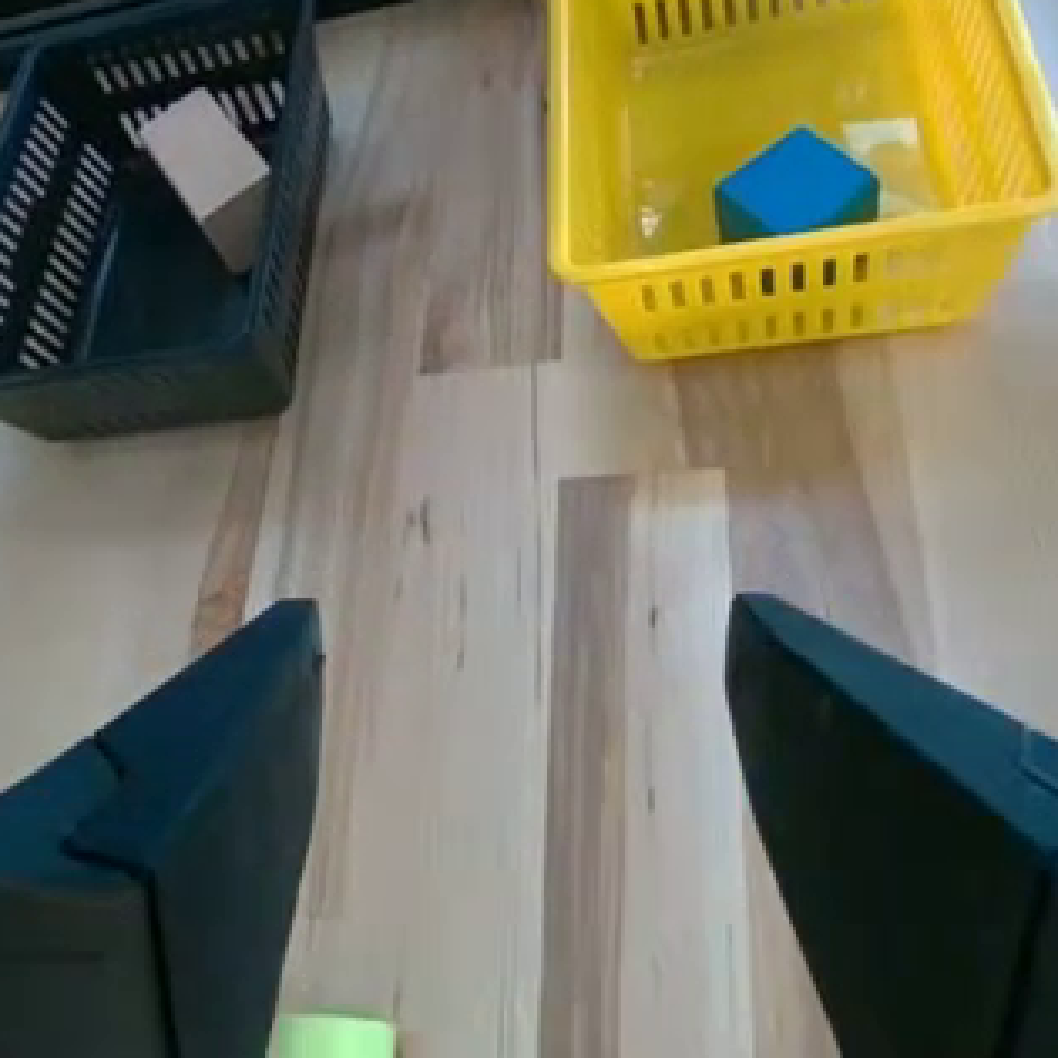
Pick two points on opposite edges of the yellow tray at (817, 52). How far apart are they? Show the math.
True span ≈ 11.3 cm
Edges: (551, 124), (1038, 65)
Span in pixels = √((1038 − 551)² + (124 − 65)²) = 491 px
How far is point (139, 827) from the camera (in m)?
0.063
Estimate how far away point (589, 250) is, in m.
0.281
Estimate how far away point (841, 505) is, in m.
0.270
